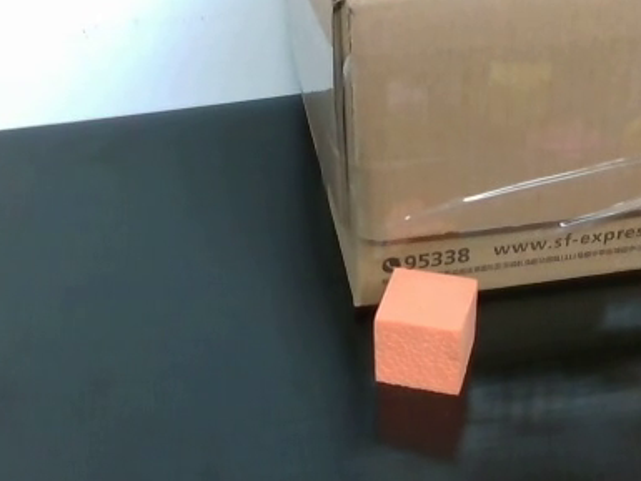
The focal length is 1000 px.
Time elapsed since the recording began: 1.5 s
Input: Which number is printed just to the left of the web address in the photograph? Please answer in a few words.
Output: 95338
Input: Tell me the distance from the camera to pixel column 511, row 117.
Output: 17.0 inches.
Input: Now determine: pixel column 548, row 262 or pixel column 258, row 217, which is farther from the camera?
Output: Pixel column 258, row 217.
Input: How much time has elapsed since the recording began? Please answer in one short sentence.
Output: The elapsed time since the recording began is 1.5 s.
Input: Distance of the orange cube at column 423, row 333 from the lens?
Output: 17.1 inches.
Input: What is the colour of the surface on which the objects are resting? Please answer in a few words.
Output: Black
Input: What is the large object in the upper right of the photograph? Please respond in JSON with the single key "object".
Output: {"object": "cardboard box"}
Input: What depth does the camera see pixel column 563, row 443 at?
Output: 16.6 inches.
